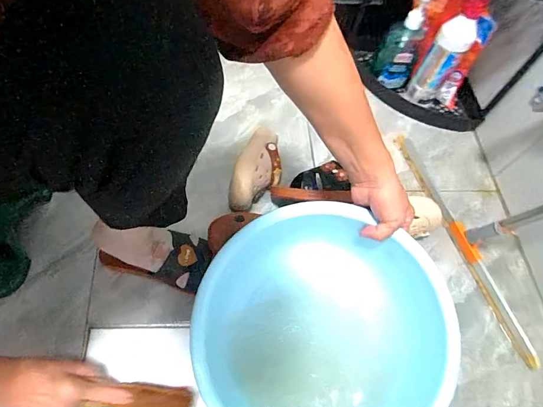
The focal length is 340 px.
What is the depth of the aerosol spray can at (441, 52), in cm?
65.3
